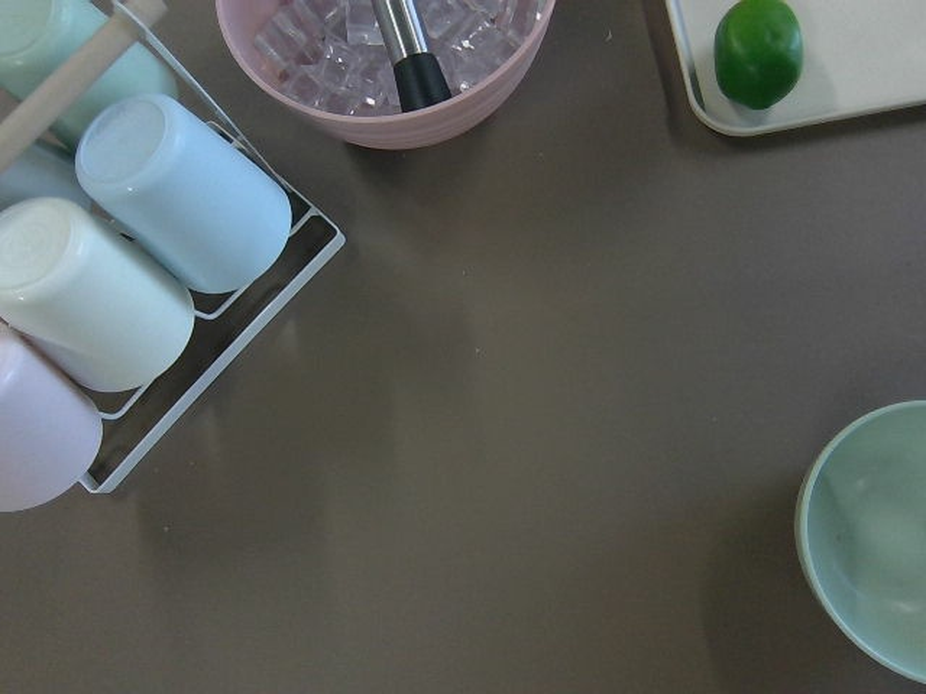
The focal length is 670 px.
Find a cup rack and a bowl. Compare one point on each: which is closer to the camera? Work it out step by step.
Cup rack: pixel (240, 341), depth ~ 43.4 cm
Bowl: pixel (876, 537), depth ~ 36.9 cm
Comparison: 36.9 < 43.4
Closer: bowl
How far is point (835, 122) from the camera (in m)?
0.422
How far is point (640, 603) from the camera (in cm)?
37.9
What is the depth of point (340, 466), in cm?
41.3
